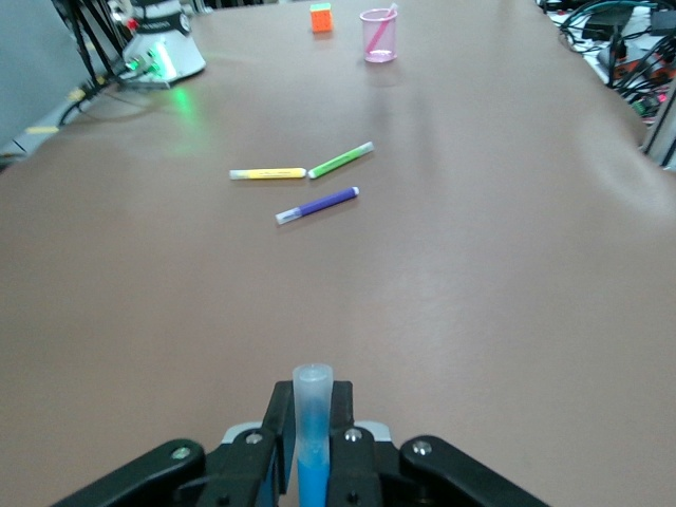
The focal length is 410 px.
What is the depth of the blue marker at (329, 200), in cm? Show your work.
True size ≈ 13.4 cm
Edges: (277, 219), (358, 190)
Size in pixels = sqrt((358 - 277)^2 + (219 - 190)^2) = 86 px
Depth = focal length * true size / size in pixels = 410 * 13.4 / 86 = 63.9 cm
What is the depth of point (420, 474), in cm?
10.2
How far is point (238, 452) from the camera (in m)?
0.11
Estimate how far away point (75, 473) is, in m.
0.38
